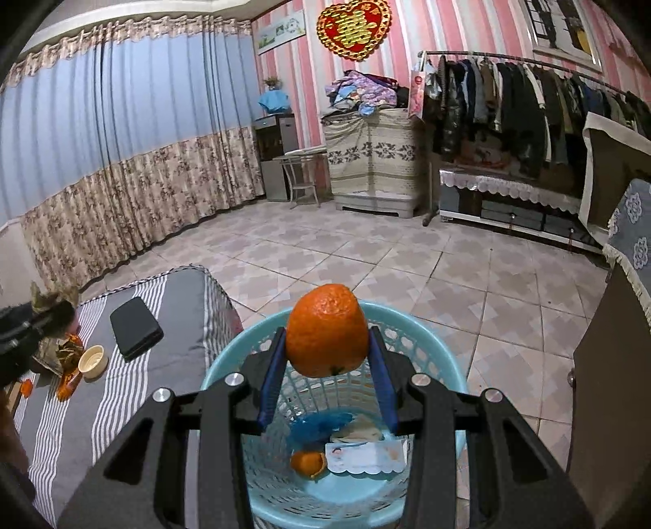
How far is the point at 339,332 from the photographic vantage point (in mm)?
102

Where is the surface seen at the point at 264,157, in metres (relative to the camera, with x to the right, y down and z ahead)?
(-0.740, -1.314, 2.736)

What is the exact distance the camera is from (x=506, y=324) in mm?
830

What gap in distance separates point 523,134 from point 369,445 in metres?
1.76

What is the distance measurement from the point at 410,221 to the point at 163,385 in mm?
1928

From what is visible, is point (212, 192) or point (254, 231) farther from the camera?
point (212, 192)

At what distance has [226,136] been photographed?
96.55 inches

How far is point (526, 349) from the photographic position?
69.6 centimetres

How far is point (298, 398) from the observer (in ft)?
1.13

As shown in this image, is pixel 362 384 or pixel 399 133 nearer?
pixel 362 384

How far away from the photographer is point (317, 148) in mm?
2191

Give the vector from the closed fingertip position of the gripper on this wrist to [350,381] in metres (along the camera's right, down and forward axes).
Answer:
(0.036, 0.135, 0.222)

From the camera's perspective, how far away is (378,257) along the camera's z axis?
143.9 cm

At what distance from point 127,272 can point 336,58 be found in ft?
9.48

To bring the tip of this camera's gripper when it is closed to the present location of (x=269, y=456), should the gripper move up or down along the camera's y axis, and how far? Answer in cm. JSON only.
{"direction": "down", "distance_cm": 21.5}

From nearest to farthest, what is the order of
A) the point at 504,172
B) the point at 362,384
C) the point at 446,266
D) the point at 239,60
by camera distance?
1. the point at 362,384
2. the point at 446,266
3. the point at 504,172
4. the point at 239,60

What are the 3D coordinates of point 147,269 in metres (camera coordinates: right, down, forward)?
(-1.505, 0.020, 1.719)

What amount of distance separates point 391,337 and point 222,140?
2.92 m

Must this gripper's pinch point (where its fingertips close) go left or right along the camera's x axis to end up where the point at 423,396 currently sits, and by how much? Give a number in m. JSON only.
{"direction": "right", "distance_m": 0.029}

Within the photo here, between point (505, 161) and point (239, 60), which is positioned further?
point (239, 60)

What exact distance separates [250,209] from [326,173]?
966mm

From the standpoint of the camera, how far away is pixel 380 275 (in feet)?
4.18

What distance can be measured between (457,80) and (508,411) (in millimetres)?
1871

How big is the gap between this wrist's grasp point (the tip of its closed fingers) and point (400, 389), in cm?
6.1

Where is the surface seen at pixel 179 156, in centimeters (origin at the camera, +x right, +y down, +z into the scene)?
(-154.1, -116.2, 211.7)

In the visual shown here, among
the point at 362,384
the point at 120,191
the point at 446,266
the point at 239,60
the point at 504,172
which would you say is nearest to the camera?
the point at 362,384

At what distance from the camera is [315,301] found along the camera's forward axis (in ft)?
0.36
